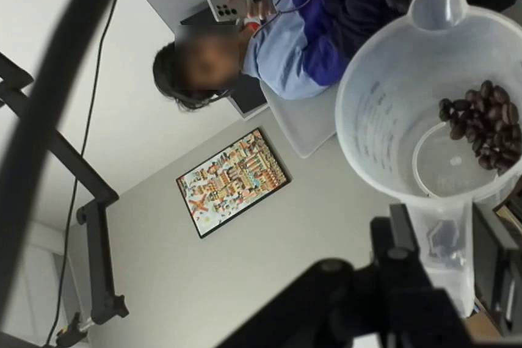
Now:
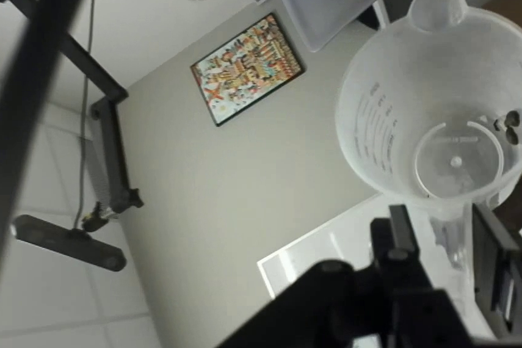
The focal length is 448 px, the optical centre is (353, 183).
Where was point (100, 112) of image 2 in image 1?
[87, 215]
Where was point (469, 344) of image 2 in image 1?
on the gripper
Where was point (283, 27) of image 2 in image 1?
[269, 140]
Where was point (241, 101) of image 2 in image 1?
[226, 211]
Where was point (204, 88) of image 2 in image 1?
[188, 200]
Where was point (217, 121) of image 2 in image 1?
[201, 233]
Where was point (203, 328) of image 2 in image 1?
out of view
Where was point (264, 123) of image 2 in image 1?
[249, 233]
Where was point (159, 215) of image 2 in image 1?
[132, 335]
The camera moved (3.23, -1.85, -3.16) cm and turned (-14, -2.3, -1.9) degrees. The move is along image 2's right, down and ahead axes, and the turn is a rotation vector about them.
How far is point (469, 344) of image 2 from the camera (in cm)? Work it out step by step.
Same point in image 1: it moves with the camera, so can't triangulate
Estimated depth ≈ 8.7 cm
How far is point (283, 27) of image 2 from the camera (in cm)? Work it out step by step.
Same point in image 1: (269, 140)
Lens distortion: small
Corrected for the turn = (269, 140) rotated by (14, 2.3, 1.9) degrees = (287, 23)
Parallax in x = 287 - 283 = 4 px, too small to triangulate
Estimated depth ≈ 325.4 cm
